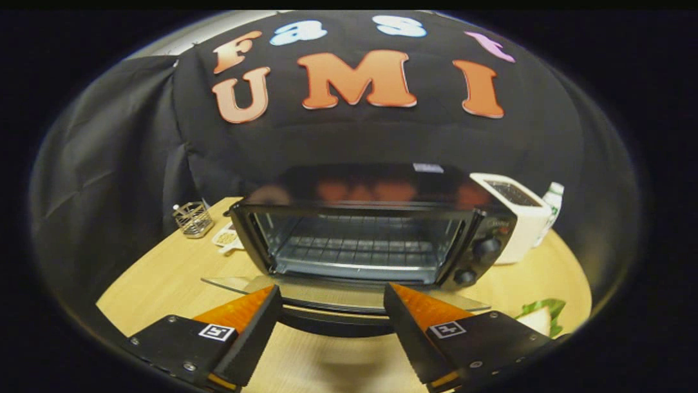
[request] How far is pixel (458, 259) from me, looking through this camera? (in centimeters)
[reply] 22.8 cm
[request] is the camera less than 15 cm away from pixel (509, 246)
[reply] No
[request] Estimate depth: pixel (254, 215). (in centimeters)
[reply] 27.9 cm
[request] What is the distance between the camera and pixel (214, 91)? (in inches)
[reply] 26.6 in
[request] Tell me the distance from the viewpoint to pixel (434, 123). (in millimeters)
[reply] 607 mm
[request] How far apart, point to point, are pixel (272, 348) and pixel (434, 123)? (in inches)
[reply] 29.8 in
